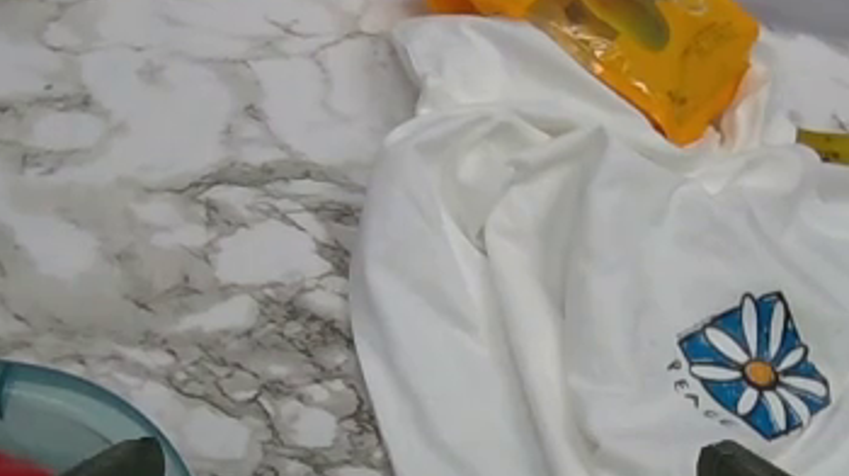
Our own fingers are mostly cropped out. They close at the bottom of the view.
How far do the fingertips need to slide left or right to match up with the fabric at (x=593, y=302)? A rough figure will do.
right: 7 cm
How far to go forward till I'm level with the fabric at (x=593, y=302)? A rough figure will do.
25 cm
